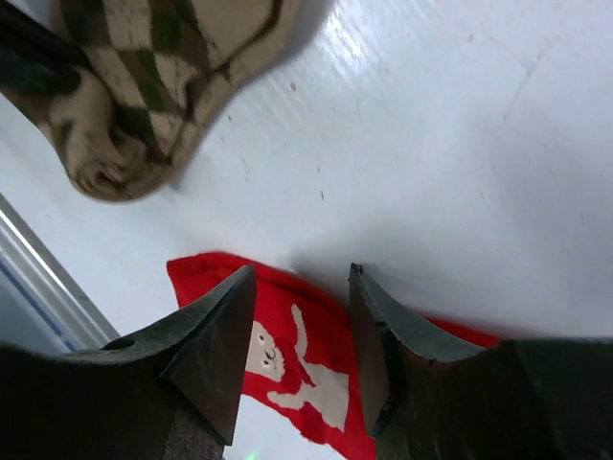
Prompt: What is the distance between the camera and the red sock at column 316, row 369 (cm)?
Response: Estimated at 16.0 centimeters.

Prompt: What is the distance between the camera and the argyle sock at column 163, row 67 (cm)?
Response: Estimated at 13.6 centimeters.

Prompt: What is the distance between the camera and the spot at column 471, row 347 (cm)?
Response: Estimated at 7.3 centimeters.

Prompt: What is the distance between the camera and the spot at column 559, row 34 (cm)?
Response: Estimated at 9.0 centimeters.

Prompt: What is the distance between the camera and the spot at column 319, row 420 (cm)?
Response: Estimated at 17.4 centimeters.

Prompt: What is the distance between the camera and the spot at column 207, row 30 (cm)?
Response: Estimated at 12.2 centimeters.

